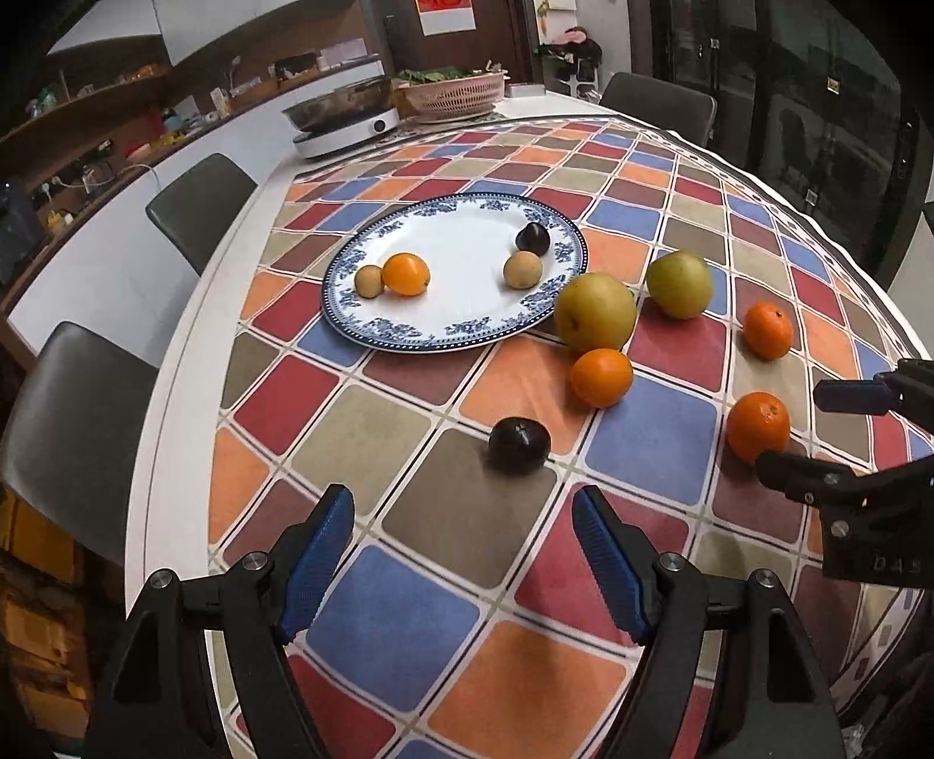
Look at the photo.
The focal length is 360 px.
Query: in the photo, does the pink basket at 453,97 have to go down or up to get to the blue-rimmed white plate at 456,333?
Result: down
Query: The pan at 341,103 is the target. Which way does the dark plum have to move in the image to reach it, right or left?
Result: left
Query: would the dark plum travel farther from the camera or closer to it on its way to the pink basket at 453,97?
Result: farther
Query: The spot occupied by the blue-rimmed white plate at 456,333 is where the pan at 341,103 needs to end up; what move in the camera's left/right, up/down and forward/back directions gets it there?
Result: right by 0.242 m, then down by 0.554 m, then back by 0.292 m
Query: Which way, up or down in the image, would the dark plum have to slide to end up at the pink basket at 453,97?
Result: up
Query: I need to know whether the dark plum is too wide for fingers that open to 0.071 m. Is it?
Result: no
